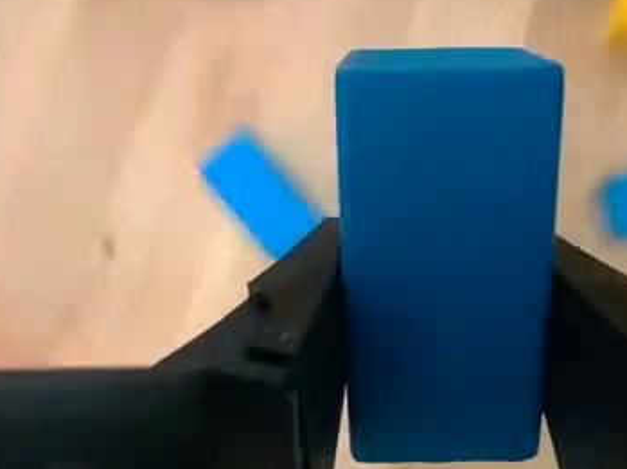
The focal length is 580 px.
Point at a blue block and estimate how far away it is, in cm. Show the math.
Pixel: (448, 114)
Edges: (342, 255), (552, 255)
Span in the image = 552 - 342 = 210 px
Actual span ≈ 3.0 cm
Distance = focal length × actual span / span in the image = 580 × 3.0 / 210 = 8.3 cm
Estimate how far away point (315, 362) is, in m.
0.07
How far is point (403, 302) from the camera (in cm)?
8.4
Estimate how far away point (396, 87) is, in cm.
7.7
